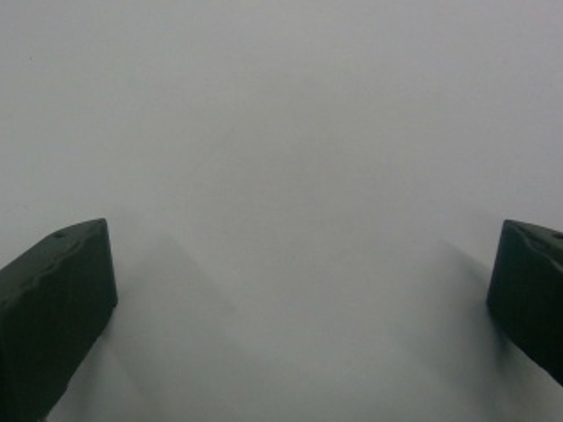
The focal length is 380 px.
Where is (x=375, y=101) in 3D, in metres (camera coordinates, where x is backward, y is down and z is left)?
(-0.124, -0.035, -0.030)

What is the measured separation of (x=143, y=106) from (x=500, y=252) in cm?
10.5

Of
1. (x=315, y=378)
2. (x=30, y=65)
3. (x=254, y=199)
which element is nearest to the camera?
(x=315, y=378)

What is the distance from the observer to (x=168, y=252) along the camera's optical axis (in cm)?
9.9

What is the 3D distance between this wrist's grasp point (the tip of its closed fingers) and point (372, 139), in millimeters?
36

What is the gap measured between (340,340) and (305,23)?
11.1cm

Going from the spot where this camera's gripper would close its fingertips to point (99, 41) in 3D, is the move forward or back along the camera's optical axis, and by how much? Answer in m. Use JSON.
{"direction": "forward", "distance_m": 0.020}

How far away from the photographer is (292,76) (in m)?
0.13

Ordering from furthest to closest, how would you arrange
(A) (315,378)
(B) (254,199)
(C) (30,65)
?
(C) (30,65)
(B) (254,199)
(A) (315,378)

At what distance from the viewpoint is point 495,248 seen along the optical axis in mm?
103

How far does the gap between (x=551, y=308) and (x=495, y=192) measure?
0.05m

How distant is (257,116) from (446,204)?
6.1cm

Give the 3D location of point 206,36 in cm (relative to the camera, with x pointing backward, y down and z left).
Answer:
(-13.5, -6.3, 2.7)

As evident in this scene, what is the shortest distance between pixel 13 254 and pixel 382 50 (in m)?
0.13

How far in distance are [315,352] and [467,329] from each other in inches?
1.45

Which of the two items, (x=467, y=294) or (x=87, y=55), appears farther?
(x=87, y=55)

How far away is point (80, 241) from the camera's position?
6.9 cm

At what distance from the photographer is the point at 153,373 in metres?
0.09

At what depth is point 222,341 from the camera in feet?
0.29

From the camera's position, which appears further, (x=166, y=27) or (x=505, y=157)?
(x=166, y=27)

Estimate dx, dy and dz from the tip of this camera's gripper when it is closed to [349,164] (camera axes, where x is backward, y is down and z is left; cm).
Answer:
(0.0, -2.0, -1.5)

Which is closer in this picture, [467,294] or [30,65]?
[467,294]

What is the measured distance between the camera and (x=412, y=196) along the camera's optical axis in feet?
0.36

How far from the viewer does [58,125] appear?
11.5cm

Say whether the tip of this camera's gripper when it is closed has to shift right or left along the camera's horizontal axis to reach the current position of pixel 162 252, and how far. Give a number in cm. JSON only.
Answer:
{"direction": "left", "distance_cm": 3.5}

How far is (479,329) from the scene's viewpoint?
0.09 m

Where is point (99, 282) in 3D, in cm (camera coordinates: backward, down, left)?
(-7.5, 1.4, 3.7)
